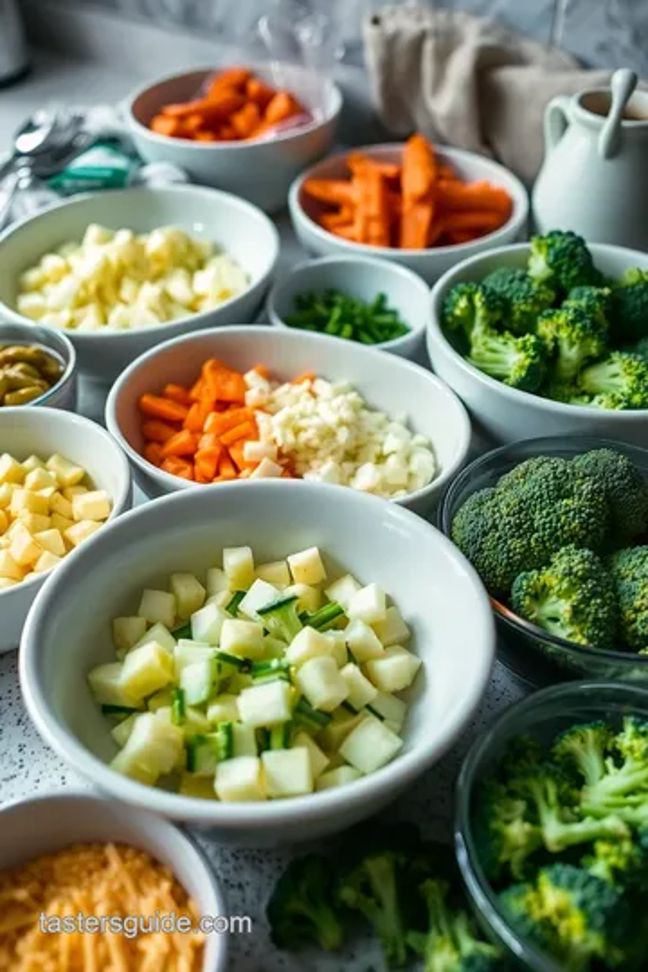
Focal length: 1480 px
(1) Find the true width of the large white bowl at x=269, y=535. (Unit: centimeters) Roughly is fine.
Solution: around 25 cm
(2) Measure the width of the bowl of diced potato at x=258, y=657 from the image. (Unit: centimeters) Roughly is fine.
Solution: around 24 cm
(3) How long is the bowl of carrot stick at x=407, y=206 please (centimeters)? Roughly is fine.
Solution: around 17 cm
